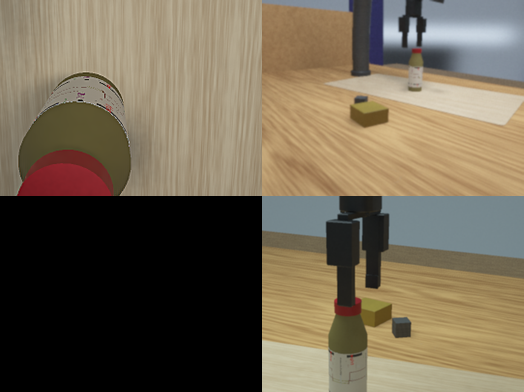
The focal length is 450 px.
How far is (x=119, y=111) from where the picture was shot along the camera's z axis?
207mm

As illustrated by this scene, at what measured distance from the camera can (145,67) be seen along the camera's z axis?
0.861ft

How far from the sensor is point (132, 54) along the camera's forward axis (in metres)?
0.261

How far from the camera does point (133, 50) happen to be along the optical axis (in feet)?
0.853

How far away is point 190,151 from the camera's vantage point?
274 mm

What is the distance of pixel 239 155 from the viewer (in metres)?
0.276

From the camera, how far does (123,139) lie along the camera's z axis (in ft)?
0.566

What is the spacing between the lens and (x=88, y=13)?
25.5 centimetres

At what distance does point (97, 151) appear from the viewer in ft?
0.503
